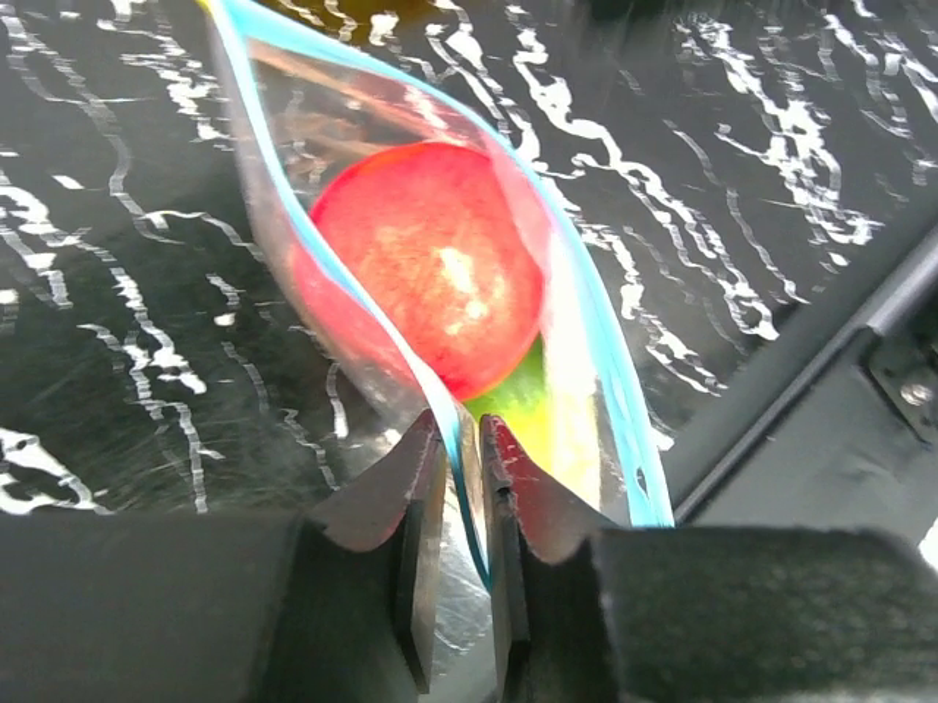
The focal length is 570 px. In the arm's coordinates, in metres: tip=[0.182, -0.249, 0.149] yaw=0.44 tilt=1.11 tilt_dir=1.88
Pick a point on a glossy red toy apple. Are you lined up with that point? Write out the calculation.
Glossy red toy apple: at (418, 218)
Spot straight below the gripper: (390, 457)
Error right in the picture ≈ -0.013 m, ignoring height (the point only appears right of the landing spot because of the viewpoint)
Error up in the picture ≈ 0.062 m
Picture right, in the arm's axes = (cos(yaw), sin(yaw)) = (cos(0.44), sin(0.44)) = (0.905, 0.426)
Picture up, in the arm's axes = (-sin(yaw), cos(yaw)) = (-0.426, 0.905)
Move = error right × picture right + error up × picture up = -0.013 × (0.905, 0.426) + 0.062 × (-0.426, 0.905) = (-0.038, 0.051) m
New position = tip + move = (0.182, -0.249) + (-0.038, 0.051) = (0.144, -0.198) m
Length of the move = √((-0.038)² + 0.051²) = 0.064 m
Lined up (within 0.02 m)? 0.064 ≥ 0.02, so no
